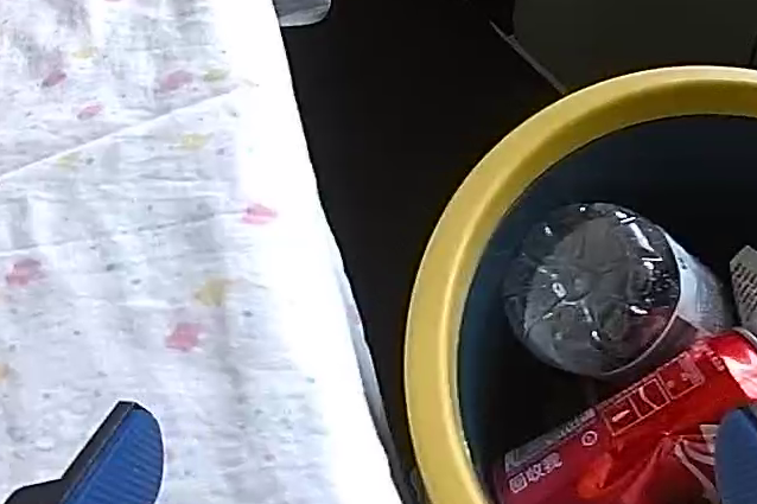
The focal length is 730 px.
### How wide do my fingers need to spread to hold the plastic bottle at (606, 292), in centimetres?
6.6

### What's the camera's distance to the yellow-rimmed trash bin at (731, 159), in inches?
10.9

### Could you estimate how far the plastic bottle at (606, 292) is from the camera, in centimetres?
24.3

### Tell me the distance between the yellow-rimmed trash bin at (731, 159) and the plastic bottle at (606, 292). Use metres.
0.085

